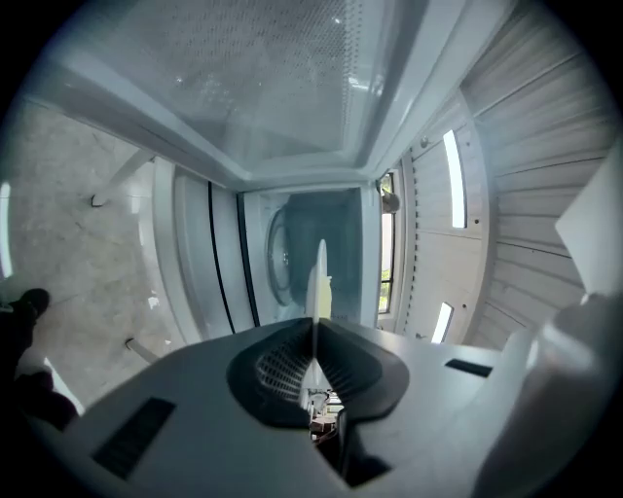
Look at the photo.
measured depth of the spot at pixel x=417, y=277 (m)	2.25
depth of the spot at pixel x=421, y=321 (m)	2.04
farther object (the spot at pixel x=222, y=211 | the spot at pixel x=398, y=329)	spot at pixel x=398, y=329
